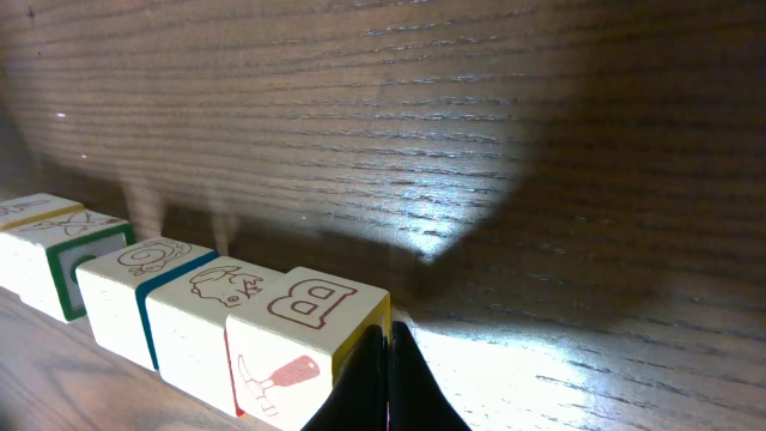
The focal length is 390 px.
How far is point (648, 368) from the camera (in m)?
0.08
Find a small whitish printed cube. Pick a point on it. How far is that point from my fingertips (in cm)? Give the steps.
Where the fingertips would meet: pixel (378, 356), depth ≈ 9.5 cm
Small whitish printed cube: pixel (293, 331), depth ≈ 8.3 cm
Forward = object depth - fingertip depth = 8.3 - 9.5 = -1.2 cm
Right of the fingertips ≈ -1.8 cm
Down from the fingertips ≈ -1.0 cm
Total distance = √(forward² + right² + down²) = √((-1.2)² + (-1.8)² + (-1.0)²) = 2.4 cm
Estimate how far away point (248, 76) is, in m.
0.10
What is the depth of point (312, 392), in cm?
8.2
